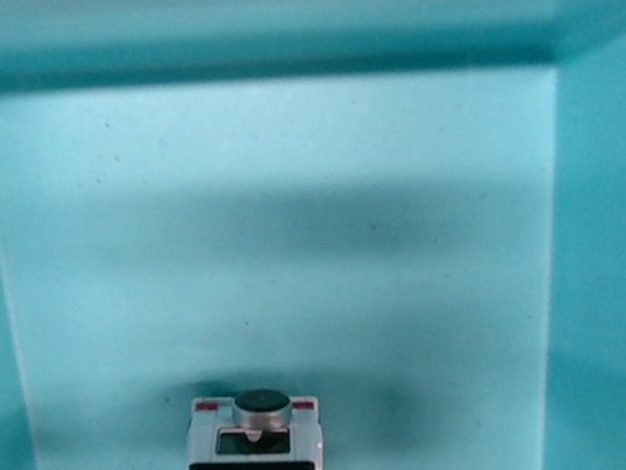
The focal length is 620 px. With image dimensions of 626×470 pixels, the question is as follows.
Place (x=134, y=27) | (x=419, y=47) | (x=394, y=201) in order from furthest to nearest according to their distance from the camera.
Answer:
(x=394, y=201), (x=419, y=47), (x=134, y=27)

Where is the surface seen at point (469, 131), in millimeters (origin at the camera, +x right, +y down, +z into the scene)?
(60, -40, 240)

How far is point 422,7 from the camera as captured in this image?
16.6 cm

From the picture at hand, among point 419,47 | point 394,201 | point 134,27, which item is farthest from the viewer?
point 394,201

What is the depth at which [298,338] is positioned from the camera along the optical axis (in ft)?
0.823

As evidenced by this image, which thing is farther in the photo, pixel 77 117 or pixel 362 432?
pixel 362 432

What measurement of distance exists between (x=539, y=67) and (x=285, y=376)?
0.515 ft

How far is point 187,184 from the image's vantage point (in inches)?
9.30

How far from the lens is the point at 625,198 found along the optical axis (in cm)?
20.3

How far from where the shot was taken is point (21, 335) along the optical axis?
242 mm

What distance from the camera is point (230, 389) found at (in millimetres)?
253

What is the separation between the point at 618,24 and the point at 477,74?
2.17 inches

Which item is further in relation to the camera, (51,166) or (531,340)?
(531,340)

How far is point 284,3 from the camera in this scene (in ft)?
0.501

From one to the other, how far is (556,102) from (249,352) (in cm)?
15.6

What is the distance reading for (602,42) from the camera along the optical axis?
0.678ft

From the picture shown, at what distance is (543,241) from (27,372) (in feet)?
0.709

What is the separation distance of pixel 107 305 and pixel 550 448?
7.71 inches

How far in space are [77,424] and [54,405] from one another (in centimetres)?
1.2

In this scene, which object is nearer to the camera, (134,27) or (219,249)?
(134,27)

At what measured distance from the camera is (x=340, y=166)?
239 millimetres

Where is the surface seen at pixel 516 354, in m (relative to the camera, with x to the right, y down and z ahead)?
(0.086, 0.051, 0.259)

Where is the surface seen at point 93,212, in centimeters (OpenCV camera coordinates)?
(-8.4, -0.8, 23.5)
